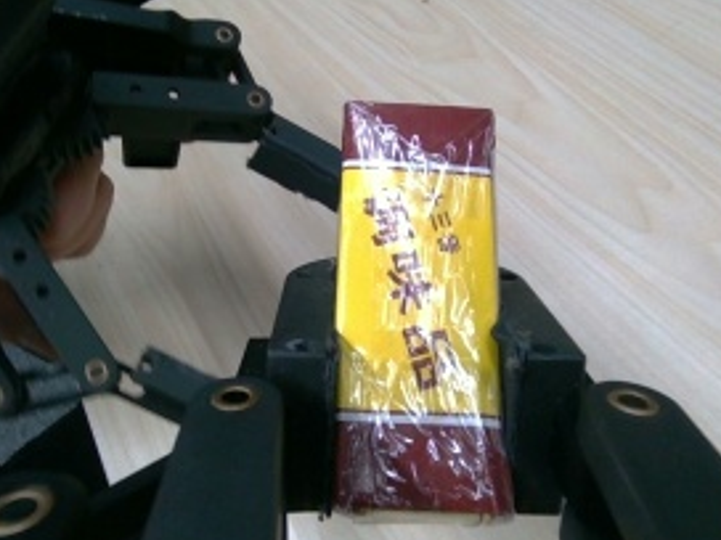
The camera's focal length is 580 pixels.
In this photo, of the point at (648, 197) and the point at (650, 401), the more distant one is the point at (648, 197).
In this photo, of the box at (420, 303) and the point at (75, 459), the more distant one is the point at (75, 459).
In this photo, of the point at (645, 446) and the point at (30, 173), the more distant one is the point at (30, 173).
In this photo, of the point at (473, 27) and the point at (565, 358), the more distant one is the point at (473, 27).
